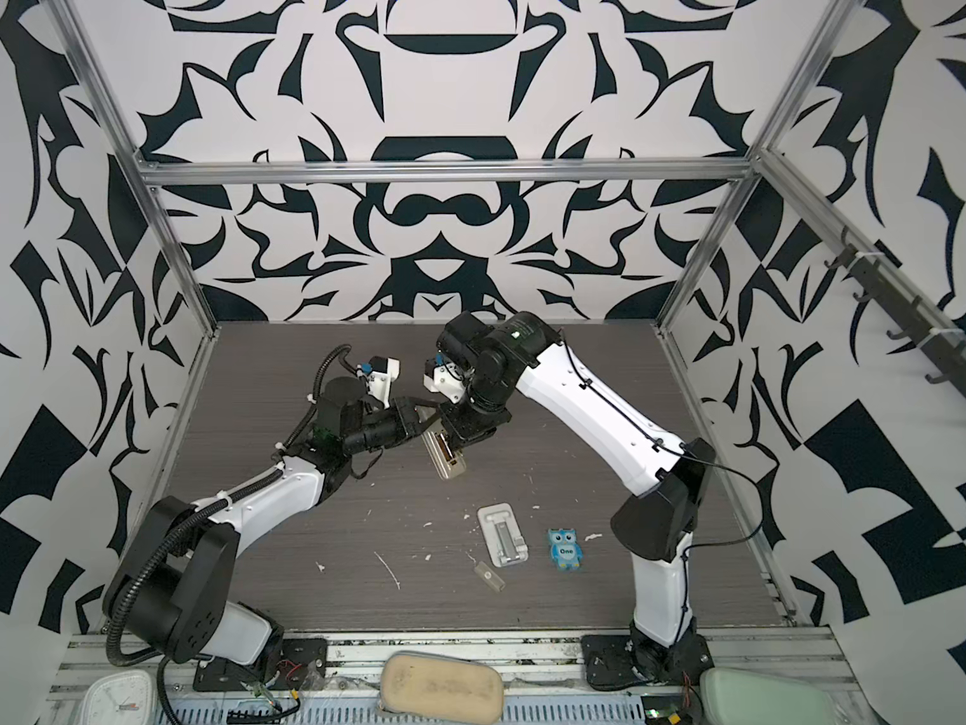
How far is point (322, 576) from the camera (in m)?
0.84
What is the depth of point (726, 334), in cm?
104.0
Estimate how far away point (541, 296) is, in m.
1.22
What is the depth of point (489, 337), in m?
0.56
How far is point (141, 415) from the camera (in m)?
1.00
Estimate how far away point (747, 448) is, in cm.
97.1
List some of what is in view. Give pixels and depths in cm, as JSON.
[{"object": "remote battery cover", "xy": [483, 570], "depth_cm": 84.4}, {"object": "blue owl figurine", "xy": [565, 550], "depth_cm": 85.1}]
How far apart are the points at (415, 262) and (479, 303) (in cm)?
20.5
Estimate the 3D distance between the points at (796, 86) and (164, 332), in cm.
130.2
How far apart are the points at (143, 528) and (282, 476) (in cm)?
15.7
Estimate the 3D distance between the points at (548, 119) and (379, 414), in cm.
63.2
